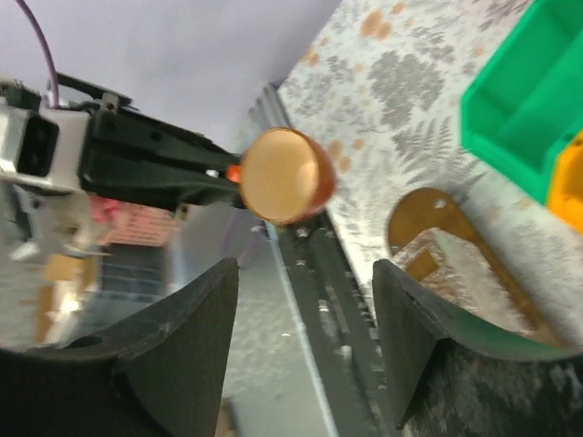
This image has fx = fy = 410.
1. From the wrist camera view, is the orange cup on the gripper's left side?
yes
2. Give the depth of the orange cup relative to the camera. A rough figure will do.
Roughly 27 cm.
